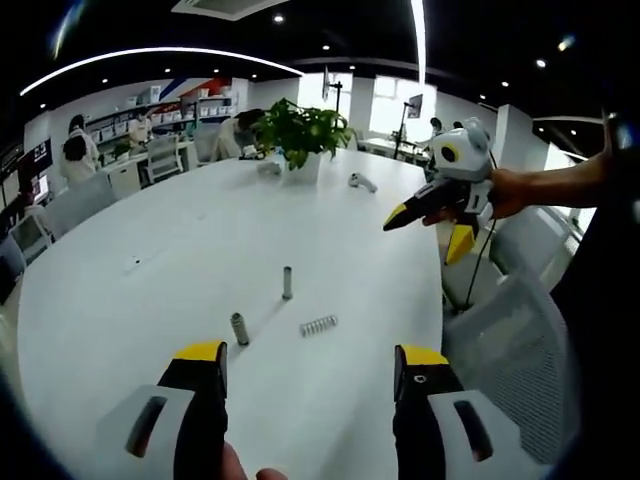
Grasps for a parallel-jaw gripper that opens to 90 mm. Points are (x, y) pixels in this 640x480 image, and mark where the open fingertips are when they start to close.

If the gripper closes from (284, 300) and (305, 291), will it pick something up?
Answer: No

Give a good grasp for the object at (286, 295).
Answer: [[272, 289], [301, 279]]

